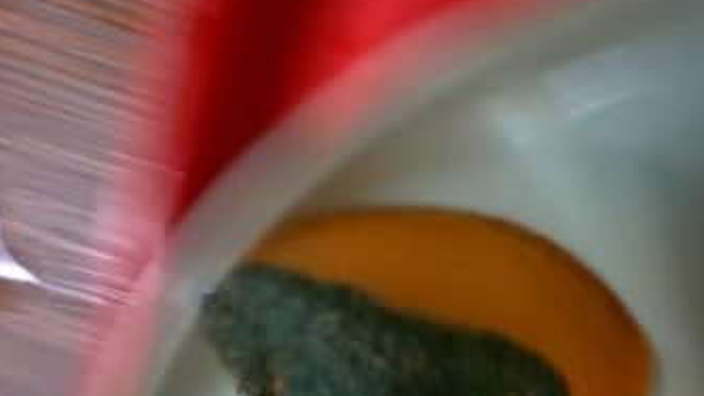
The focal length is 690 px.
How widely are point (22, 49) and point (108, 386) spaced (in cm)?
5.5

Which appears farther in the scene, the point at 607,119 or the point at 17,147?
the point at 17,147

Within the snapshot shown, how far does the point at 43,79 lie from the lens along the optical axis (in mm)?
97

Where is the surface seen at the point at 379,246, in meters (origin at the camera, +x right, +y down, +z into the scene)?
(0.004, 0.006, 0.087)

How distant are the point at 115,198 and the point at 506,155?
0.056 m

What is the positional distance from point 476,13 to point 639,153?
26mm

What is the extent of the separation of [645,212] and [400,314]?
0.107ft

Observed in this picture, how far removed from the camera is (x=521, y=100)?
0.268 feet

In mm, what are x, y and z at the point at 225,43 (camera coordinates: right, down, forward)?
(-16, -20, 90)

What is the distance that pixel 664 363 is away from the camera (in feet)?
0.294

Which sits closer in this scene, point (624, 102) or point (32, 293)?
point (624, 102)

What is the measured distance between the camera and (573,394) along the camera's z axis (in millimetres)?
90

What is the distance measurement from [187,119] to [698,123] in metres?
0.065

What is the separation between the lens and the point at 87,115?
0.319ft

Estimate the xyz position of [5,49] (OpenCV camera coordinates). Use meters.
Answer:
(-0.048, -0.020, 0.096)

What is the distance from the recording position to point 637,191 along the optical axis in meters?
0.083

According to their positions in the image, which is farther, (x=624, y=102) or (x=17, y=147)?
(x=17, y=147)

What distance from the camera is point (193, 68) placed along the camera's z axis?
9.2 cm

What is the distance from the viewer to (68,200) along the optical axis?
0.337 feet

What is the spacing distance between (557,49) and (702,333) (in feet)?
0.138

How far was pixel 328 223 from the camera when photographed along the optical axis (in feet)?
0.293
